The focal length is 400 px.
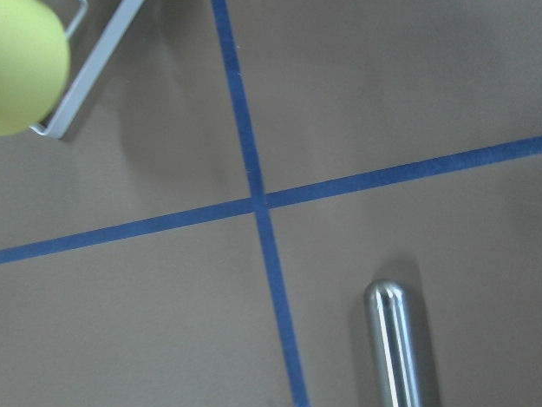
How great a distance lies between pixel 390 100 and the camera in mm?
241

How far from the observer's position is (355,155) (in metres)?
0.245

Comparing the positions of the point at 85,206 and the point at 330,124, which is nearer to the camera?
the point at 330,124

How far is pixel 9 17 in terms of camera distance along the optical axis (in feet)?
0.560

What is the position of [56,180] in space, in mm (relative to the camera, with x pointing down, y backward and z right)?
(-16, -289, -153)

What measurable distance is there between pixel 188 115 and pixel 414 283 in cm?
17.7

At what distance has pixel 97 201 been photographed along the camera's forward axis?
0.283 metres

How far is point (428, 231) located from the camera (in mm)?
237

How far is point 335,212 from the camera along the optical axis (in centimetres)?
24.8

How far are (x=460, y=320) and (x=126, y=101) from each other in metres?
0.254

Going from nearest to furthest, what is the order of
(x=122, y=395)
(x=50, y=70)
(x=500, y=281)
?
(x=50, y=70) → (x=500, y=281) → (x=122, y=395)

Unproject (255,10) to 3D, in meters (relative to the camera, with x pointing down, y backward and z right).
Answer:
(-0.123, -0.258, -0.010)

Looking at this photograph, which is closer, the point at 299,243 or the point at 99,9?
the point at 299,243

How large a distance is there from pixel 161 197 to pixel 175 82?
0.254ft

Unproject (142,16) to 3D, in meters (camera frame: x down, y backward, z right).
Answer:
(-0.126, -0.274, -0.087)

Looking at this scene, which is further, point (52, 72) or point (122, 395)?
point (122, 395)

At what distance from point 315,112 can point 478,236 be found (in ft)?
0.395

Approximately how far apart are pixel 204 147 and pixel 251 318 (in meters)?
0.115

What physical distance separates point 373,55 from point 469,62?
0.054 meters

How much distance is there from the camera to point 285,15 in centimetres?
25.3

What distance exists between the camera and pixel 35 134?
29.3 cm

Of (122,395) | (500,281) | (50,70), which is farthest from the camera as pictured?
(122,395)

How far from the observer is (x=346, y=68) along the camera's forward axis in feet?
0.807
